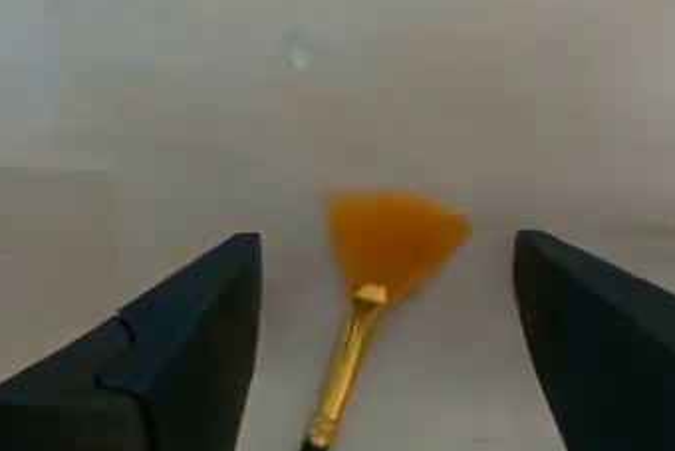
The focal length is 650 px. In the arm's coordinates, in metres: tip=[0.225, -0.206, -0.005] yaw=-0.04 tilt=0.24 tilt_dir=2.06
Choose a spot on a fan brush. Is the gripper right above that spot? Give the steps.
Fan brush: at (366, 300)
Spot straight below the gripper: (404, 253)
Offset right in the picture ≈ -0.008 m
Offset up in the picture ≈ -0.009 m
Picture right, in the arm's axes = (cos(yaw), sin(yaw)) = (cos(-0.04), sin(-0.04)) = (0.999, -0.040)
Picture up, in the arm's axes = (-sin(yaw), cos(yaw)) = (0.040, 0.999)
Move = offset right × picture right + offset up × picture up = -0.008 × (0.999, -0.040) + (-0.009) × (0.040, 0.999) = (-0.008, -0.009) m
Goal = tip + move = (0.225, -0.206) + (-0.008, -0.009) = (0.217, -0.215) m
Length of the move = √((-0.008)² + (-0.009)²) = 0.012 m
Lined up (within 0.02 m)? 0.012 < 0.02, so yes
